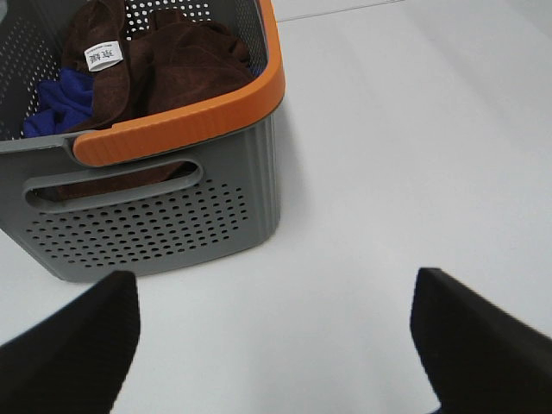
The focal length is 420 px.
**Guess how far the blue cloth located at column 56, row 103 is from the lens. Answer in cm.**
45.6

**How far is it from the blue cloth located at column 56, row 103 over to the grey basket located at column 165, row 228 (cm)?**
21.6

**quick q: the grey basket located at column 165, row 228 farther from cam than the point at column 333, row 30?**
No

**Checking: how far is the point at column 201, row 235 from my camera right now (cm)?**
37.2

